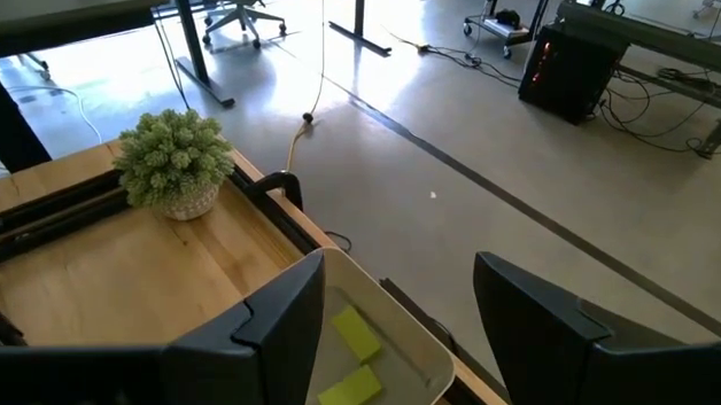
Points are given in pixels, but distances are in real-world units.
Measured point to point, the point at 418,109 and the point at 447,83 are 0.48 metres apart.
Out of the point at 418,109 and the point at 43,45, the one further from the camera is the point at 418,109.
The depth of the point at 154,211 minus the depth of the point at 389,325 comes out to 0.15 metres.
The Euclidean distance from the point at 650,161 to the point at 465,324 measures 1.81 metres.
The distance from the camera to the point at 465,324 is 1.40 metres.
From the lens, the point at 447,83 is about 2.80 metres away.
